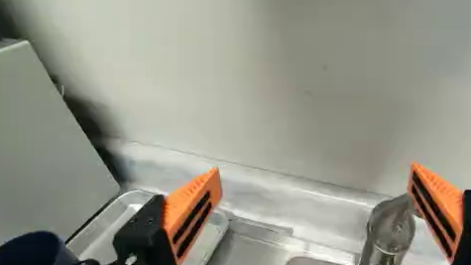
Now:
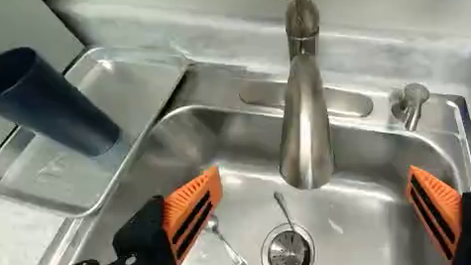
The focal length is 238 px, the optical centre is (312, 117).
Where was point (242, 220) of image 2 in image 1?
out of view
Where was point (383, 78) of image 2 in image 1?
out of view
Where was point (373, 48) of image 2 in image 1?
hidden
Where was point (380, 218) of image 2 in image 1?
out of view
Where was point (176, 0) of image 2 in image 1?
[232, 155]
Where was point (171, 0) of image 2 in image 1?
[225, 154]
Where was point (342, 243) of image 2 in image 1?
out of view
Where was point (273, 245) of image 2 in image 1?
out of view
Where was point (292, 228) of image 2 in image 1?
out of view
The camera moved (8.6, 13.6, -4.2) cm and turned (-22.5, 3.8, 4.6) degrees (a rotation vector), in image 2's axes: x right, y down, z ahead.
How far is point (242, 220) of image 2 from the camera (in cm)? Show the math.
Same point in image 1: out of view, so can't triangulate
Depth: about 53.9 cm
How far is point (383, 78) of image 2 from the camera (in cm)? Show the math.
Same point in image 1: out of view, so can't triangulate
Depth: about 49.1 cm
